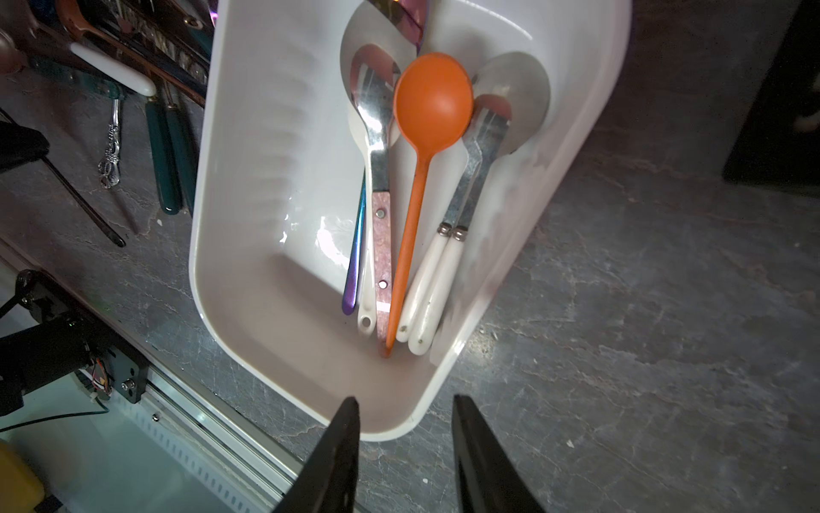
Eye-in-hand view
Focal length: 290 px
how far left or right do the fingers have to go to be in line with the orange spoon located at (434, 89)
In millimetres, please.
13 mm to the right
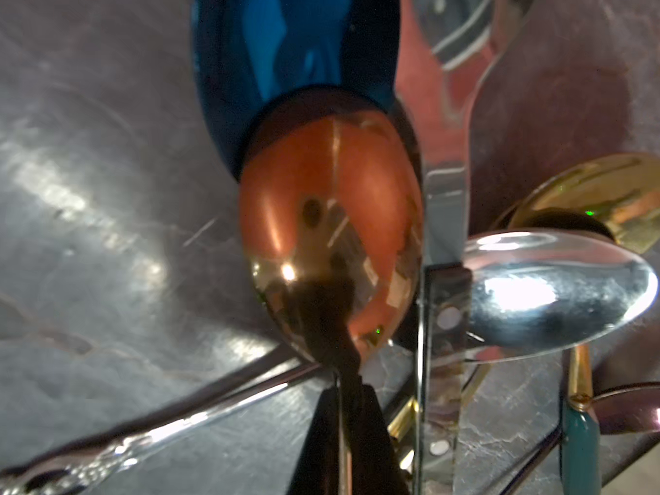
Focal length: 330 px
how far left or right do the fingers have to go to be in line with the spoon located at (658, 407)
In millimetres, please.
118 mm to the right
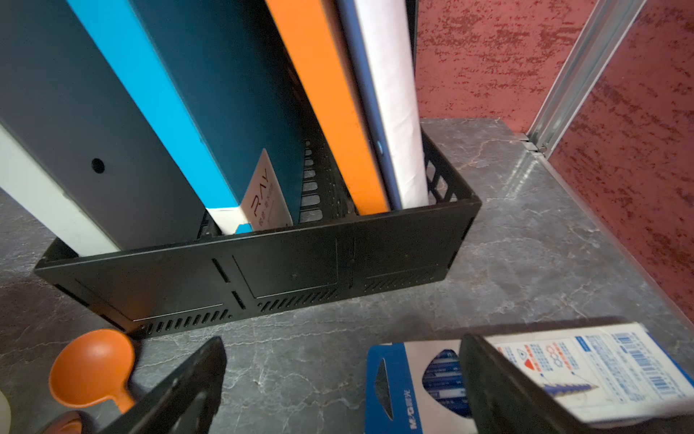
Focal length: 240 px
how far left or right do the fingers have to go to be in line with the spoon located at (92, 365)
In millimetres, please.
176 mm to the left
